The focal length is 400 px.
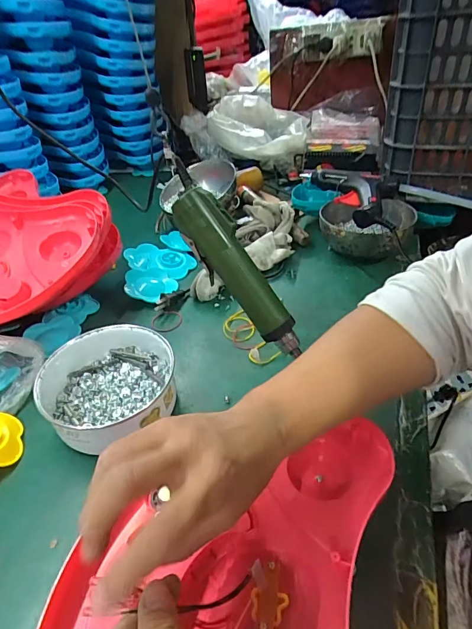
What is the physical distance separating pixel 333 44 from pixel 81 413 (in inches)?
31.63

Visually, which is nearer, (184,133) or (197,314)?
(197,314)

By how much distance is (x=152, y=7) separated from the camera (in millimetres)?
561

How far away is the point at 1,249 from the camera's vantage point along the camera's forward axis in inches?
20.59

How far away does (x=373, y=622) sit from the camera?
28.8 centimetres

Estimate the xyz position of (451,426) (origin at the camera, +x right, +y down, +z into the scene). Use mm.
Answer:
(370, 193, 689)

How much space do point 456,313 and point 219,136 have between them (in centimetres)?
72.2

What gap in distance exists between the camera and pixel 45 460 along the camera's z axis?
0.406m

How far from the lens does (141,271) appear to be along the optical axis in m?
0.634

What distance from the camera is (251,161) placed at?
2.915ft

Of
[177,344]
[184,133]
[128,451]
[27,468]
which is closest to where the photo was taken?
[128,451]

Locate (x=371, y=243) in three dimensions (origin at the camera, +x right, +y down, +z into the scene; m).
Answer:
(0.203, -0.106, 0.600)

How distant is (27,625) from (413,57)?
0.759m

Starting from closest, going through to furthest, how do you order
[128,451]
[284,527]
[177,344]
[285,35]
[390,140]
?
[128,451] < [284,527] < [177,344] < [390,140] < [285,35]

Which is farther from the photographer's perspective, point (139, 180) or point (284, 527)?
point (139, 180)

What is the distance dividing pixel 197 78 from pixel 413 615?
988 mm

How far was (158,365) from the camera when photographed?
46.9 cm

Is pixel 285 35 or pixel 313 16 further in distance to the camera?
pixel 285 35

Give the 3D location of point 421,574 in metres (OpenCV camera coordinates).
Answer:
(0.143, 0.201, 0.310)

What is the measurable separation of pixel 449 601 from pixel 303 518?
0.122m

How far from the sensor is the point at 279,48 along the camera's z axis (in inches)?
32.25

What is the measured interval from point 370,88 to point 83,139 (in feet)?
2.066

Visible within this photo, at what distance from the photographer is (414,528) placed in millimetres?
336
